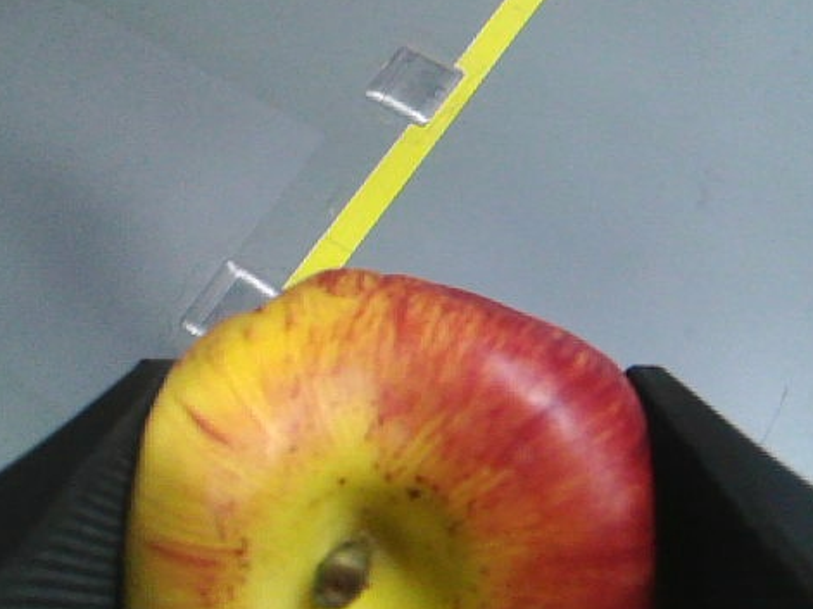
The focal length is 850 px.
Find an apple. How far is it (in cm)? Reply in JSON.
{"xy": [390, 463], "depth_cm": 9.5}
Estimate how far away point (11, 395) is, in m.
1.21
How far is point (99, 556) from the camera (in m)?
0.09
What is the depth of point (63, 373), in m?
1.21
